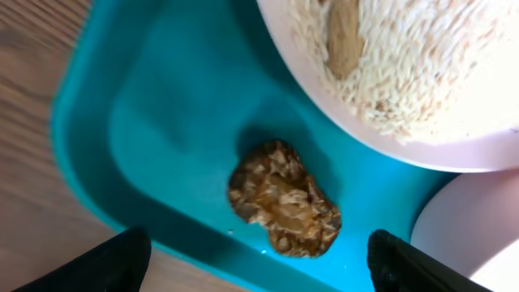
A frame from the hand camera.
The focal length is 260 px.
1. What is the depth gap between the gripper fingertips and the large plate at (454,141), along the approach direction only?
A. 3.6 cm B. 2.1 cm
A.
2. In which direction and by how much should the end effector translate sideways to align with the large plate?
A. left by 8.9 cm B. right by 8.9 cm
B.
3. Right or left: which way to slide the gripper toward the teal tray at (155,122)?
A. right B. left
B.
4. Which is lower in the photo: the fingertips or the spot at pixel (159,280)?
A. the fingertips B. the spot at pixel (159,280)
B.
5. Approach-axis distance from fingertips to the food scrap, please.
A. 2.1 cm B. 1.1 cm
A.
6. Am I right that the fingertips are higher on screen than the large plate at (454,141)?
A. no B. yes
A.
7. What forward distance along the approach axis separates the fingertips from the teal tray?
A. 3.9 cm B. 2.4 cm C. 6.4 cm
A.
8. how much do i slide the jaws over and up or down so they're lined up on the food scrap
right by 1.1 cm; up by 0.2 cm
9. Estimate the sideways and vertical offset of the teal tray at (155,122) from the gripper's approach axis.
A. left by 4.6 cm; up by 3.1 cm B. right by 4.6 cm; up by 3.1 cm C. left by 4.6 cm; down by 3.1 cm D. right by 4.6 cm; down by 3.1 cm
A.
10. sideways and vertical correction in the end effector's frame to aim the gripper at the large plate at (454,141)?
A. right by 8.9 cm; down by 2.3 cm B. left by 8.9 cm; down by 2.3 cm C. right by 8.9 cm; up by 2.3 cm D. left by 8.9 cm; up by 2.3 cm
C.
